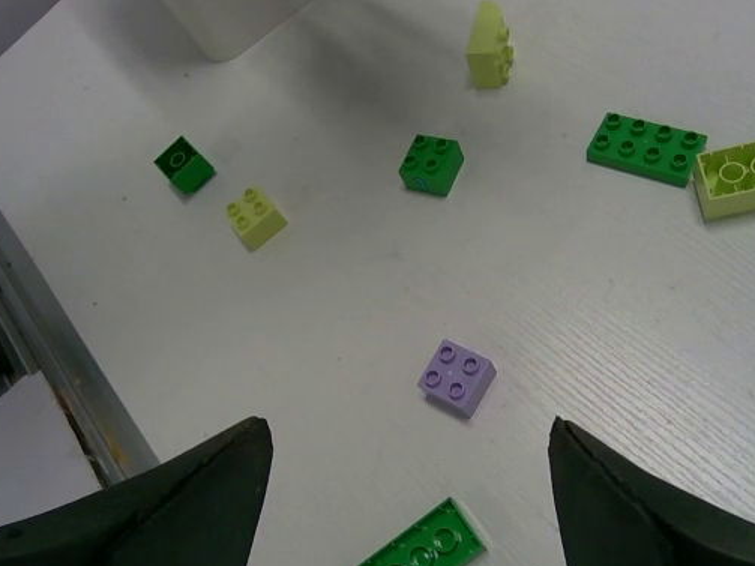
Question: Splitting the image down the middle and listing items per half, on which half's list, right or left, does the dark green lego at 649,149 appear?
A. left
B. right
Answer: B. right

Question: To swap the yellow-green lego at 745,177 and the lavender brick at 458,374, which way should someone at the camera slide the lavender brick at 458,374, right or left?
A. left
B. right
Answer: B. right

Question: Is more or less of the yellow-green lego at 745,177 found on the photo's right half than on its left half?
A. less
B. more
Answer: B. more

Question: Suppose something hits the lavender brick at 458,374 on the side next to the dark green lego at 649,149. Does the lavender brick at 458,374 move left or right in the image?
A. left
B. right
Answer: A. left

